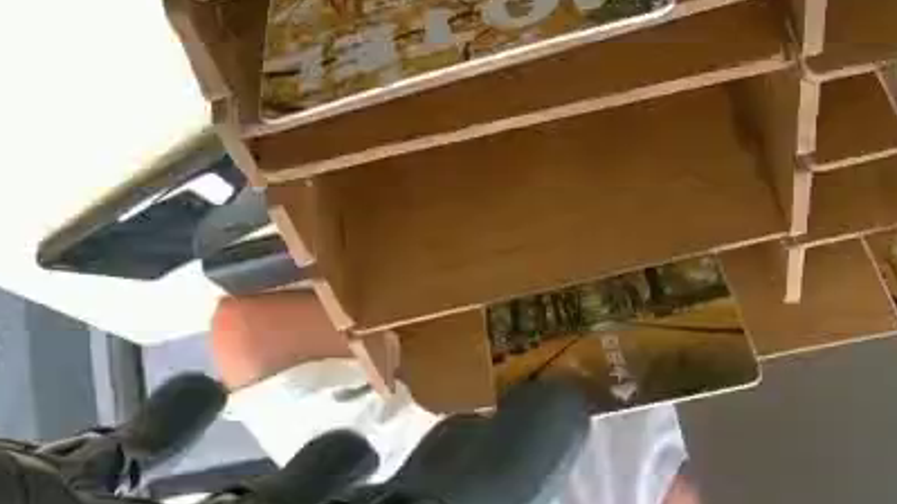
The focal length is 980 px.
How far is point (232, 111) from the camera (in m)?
0.182
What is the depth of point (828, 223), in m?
0.214
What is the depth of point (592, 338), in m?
0.219
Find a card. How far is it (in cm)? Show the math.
Position in the image: (637, 336)
Edges: (495, 367), (740, 318)
Size in pixels = sqrt((740 - 495)^2 + (367 - 318)^2) = 250 px
True size: about 5.4 cm
Distance = focal length * true size / size in pixels = 980 * 5.4 / 250 = 21.2 cm
